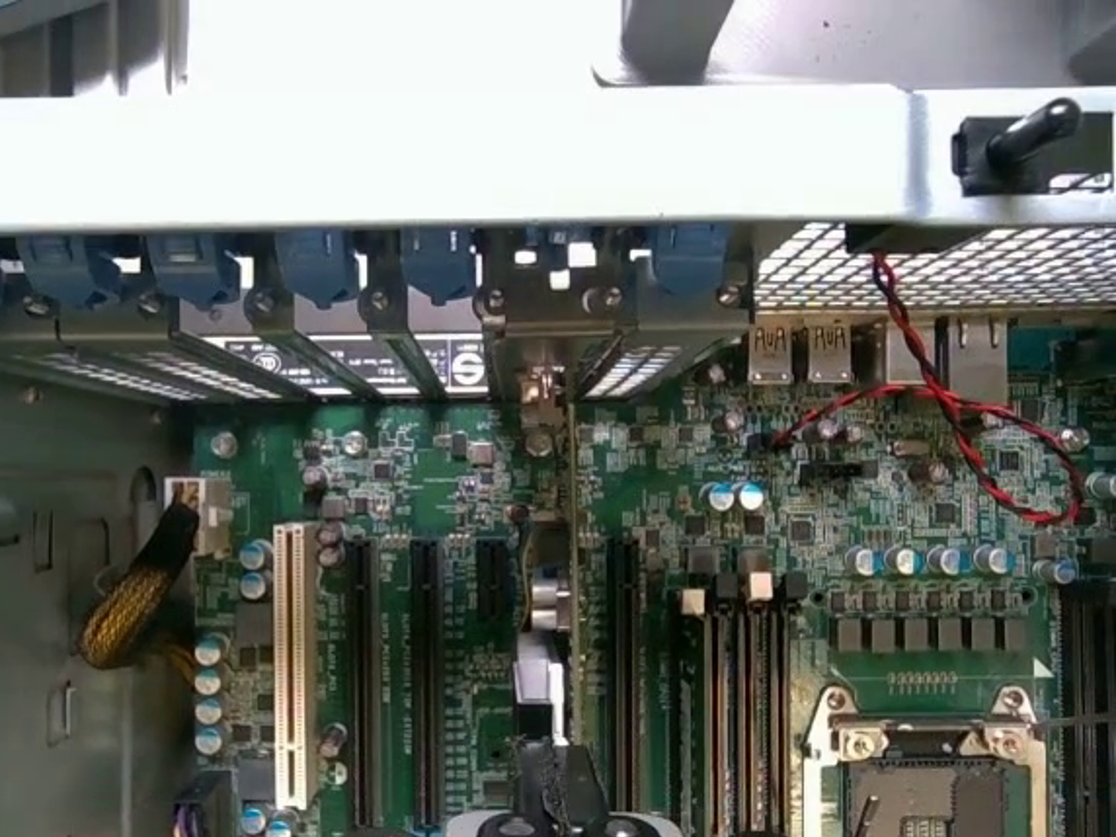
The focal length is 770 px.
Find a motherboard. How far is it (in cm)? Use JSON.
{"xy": [806, 638], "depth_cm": 24.2}
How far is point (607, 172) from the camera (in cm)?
9.2
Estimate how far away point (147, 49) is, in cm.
26.3
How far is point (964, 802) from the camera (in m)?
0.238
